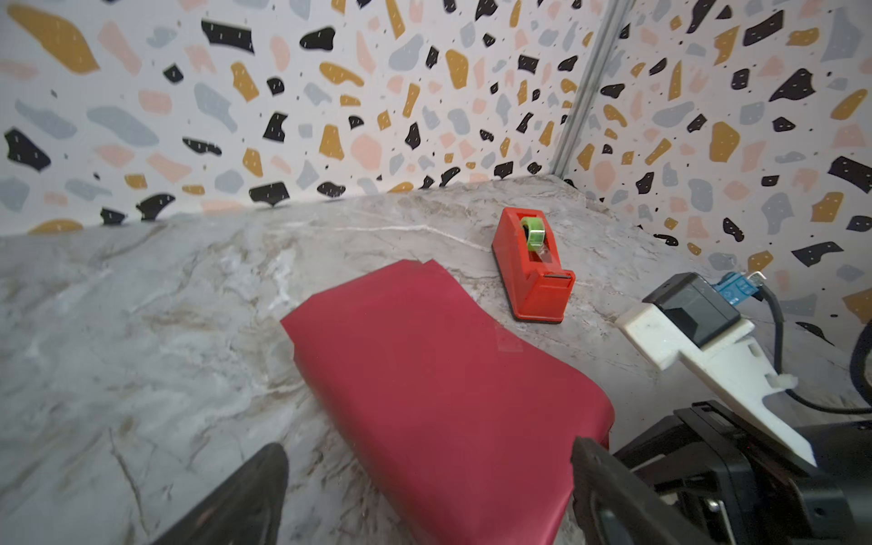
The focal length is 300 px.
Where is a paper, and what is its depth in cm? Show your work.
Position in the image: (448, 400)
Edge pixels: (301, 304), (566, 506)
Size in pixels = √((566 - 301)² + (506 - 304)²) = 333 px
Physical size ≈ 21.3 cm
Depth = focal length × physical size / size in pixels = 300 × 21.3 / 333 = 19.2 cm
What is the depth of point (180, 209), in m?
0.458
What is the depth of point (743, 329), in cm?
15.0
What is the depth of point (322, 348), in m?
0.217
